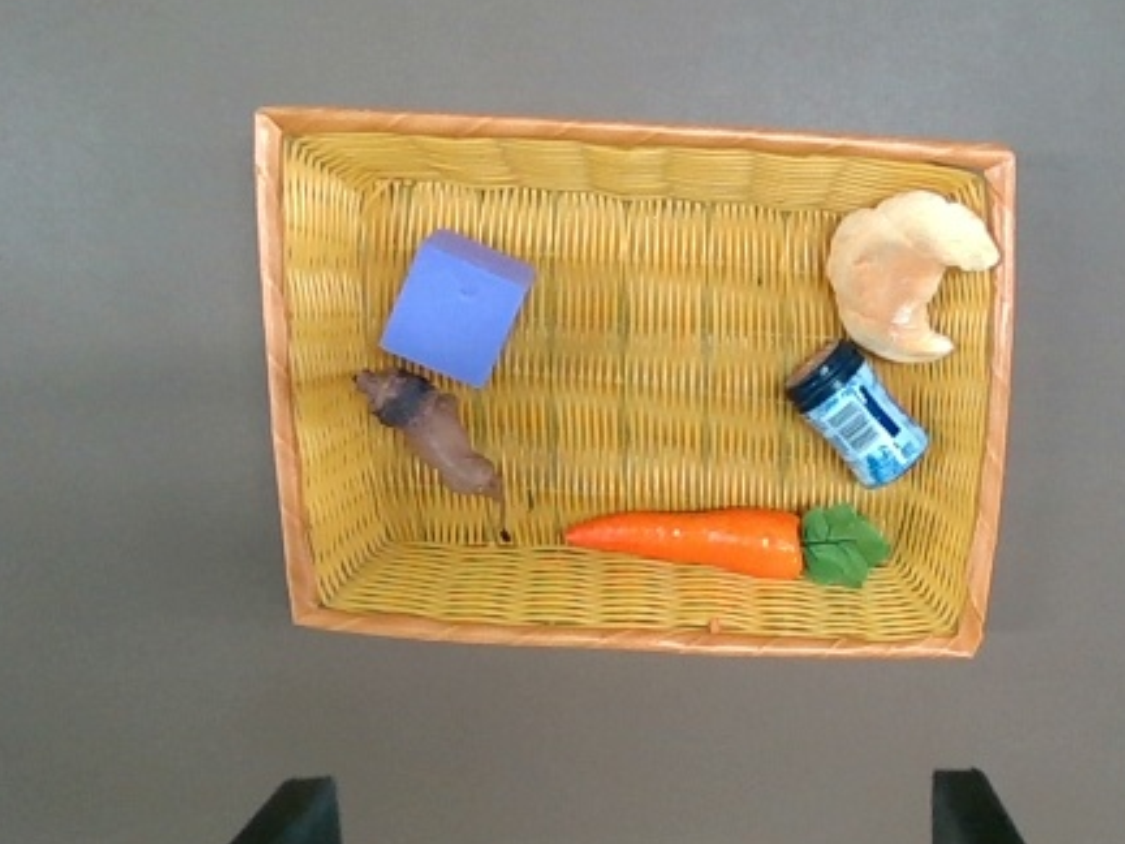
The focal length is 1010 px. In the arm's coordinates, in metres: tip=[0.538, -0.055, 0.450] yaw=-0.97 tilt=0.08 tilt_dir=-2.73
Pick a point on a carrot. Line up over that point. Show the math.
Carrot: pixel (743, 540)
Spot straight below the gripper: (691, 375)
Error right in the picture ≈ 0.030 m
Error up in the picture ≈ -0.094 m
Picture right, in the arm's axes = (cos(yaw), sin(yaw)) = (cos(-0.97), sin(-0.97)) = (0.565, -0.825)
Picture up, in the arm's axes = (-sin(yaw), cos(yaw)) = (0.825, 0.565)
Move = error right * picture right + error up * picture up = 0.030 * (0.565, -0.825) + (-0.094) * (0.825, 0.565) = (-0.061, -0.078) m
Target = tip + move = (0.538, -0.055) + (-0.061, -0.078) = (0.477, -0.133) m
Length of the move = sqrt((-0.061)^2 + (-0.078)^2) = 0.099 m
Lined up before moving (within 0.02 m)? 0.099 >= 0.02, so no
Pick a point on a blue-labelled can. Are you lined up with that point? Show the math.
Blue-labelled can: pixel (837, 389)
Spot straight below the gripper: (691, 375)
Error right in the picture ≈ 0.082 m
Error up in the picture ≈ -0.003 m
Picture right, in the arm's axes = (cos(yaw), sin(yaw)) = (cos(-0.97), sin(-0.97)) = (0.565, -0.825)
Picture up, in the arm's axes = (-sin(yaw), cos(yaw)) = (0.825, 0.565)
Move = error right * picture right + error up * picture up = 0.082 * (0.565, -0.825) + (-0.003) * (0.825, 0.565) = (0.044, -0.069) m
Target = tip + move = (0.538, -0.055) + (0.044, -0.069) = (0.582, -0.124) m
Length of the move = sqrt(0.044^2 + (-0.069)^2) = 0.082 m
Lined up (within 0.02 m)? 0.082 >= 0.02, so no
